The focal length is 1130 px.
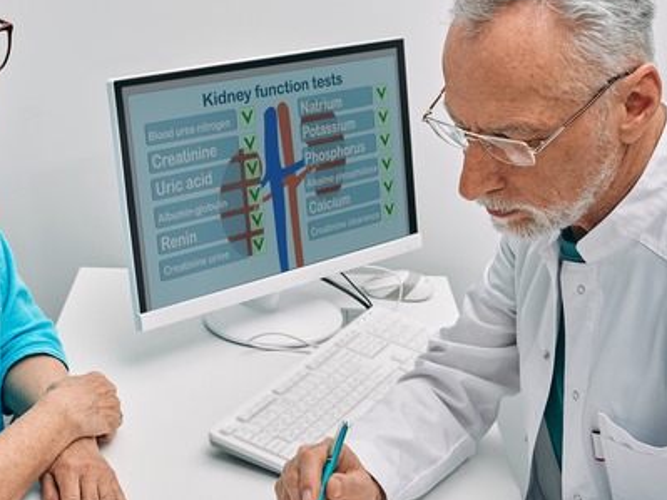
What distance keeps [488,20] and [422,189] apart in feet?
3.31

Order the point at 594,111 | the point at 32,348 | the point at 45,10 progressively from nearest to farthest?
the point at 594,111, the point at 32,348, the point at 45,10

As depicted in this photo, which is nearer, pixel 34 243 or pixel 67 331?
pixel 67 331

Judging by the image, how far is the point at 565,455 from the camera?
1.41 m

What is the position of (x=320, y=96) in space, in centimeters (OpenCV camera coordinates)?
(-2, -25, 185)

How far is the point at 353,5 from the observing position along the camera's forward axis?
210 centimetres

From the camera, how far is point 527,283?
1.52 m

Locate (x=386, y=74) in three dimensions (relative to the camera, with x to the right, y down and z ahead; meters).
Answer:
(0.09, -0.29, 1.92)

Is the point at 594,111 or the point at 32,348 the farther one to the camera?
the point at 32,348

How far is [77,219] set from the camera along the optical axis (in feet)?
7.26

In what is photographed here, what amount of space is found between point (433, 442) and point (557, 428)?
194mm

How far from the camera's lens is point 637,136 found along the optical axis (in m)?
1.29

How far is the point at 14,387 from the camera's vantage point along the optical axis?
160 cm

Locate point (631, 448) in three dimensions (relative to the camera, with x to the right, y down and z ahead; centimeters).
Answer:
(33, 22, 130)

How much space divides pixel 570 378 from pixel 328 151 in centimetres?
65

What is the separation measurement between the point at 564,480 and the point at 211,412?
1.65 ft

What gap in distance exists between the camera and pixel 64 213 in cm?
221

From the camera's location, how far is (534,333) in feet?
4.92

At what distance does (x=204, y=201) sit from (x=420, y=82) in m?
0.62

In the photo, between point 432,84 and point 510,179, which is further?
point 432,84

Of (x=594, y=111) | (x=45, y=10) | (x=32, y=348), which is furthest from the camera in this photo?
(x=45, y=10)

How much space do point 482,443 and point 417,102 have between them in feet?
2.70

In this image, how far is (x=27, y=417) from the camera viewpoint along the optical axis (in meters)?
1.43
